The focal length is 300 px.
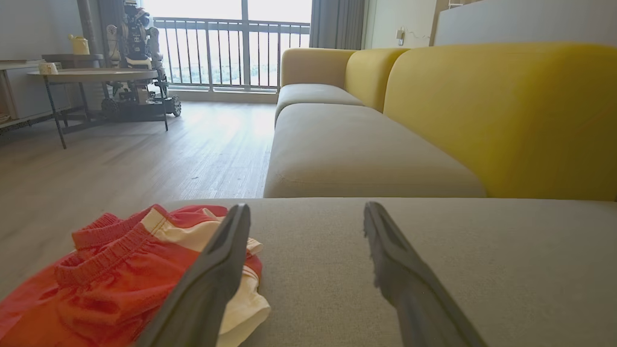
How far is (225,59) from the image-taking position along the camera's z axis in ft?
13.010

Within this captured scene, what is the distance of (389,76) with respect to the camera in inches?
66.49

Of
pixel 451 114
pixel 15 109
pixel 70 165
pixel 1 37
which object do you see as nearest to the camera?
pixel 451 114

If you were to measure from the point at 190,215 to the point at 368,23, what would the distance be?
11.792ft

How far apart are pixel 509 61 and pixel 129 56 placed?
2895 mm

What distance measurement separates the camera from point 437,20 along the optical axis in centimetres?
185.2

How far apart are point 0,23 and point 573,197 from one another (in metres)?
3.553

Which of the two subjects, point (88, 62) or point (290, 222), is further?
point (88, 62)

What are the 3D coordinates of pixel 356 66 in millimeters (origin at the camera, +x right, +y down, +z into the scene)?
(390, -877, 2454)

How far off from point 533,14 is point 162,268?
1.437 meters

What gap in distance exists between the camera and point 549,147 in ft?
2.295

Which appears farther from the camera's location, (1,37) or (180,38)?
(180,38)

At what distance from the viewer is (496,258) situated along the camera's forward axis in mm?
369

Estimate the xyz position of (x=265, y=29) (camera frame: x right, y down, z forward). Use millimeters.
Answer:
(-557, -1879, 3883)

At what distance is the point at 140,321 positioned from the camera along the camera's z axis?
21.8 cm

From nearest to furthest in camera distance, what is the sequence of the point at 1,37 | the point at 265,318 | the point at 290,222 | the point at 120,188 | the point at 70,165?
the point at 265,318, the point at 290,222, the point at 120,188, the point at 70,165, the point at 1,37

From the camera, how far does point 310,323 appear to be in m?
0.274

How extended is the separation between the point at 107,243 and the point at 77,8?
12.736 feet

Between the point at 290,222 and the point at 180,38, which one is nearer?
the point at 290,222

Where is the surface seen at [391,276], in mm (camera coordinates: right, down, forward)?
(23, 28, 80)

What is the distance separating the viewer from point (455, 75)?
1024 mm

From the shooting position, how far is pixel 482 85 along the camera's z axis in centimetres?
87.0

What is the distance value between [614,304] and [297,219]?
0.389 meters
